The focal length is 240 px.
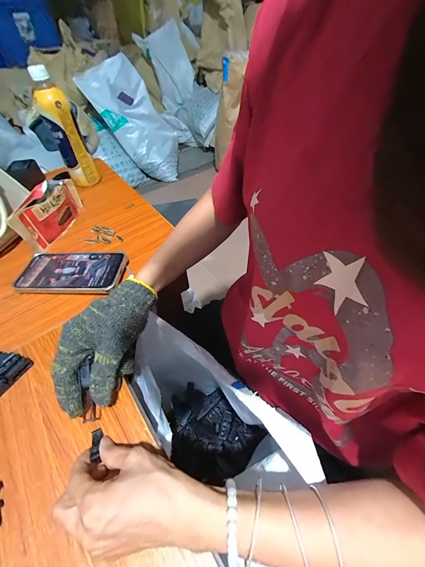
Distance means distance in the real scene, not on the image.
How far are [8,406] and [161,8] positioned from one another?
2673 millimetres

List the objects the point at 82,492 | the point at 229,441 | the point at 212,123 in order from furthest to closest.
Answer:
the point at 212,123 > the point at 229,441 > the point at 82,492

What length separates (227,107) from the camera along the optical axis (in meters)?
1.263

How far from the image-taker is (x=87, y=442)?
0.258m

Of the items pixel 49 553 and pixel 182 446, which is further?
pixel 182 446

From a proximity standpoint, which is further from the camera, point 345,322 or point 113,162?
point 113,162

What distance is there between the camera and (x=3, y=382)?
290 mm

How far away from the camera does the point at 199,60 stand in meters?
1.708

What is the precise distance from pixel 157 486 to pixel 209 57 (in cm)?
233.0

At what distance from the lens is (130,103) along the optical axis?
1419 millimetres

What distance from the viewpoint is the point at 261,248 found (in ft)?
0.600

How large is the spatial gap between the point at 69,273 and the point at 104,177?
0.326 m

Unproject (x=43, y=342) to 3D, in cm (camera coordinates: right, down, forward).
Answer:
(-23.3, 8.1, 33.7)

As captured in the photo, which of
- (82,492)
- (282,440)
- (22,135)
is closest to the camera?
(82,492)

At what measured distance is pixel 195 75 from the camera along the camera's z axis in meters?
1.907

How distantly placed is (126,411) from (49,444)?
0.269 ft

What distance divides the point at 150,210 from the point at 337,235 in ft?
1.471

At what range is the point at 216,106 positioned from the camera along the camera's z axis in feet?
5.694

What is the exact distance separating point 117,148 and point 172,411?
172.4 centimetres

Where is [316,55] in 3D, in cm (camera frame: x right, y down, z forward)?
(6.3, -13.9, 15.0)

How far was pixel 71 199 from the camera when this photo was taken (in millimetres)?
491

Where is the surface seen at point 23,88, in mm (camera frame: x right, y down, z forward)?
(-1145, -1181, 1485)

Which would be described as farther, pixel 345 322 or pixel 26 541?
pixel 26 541
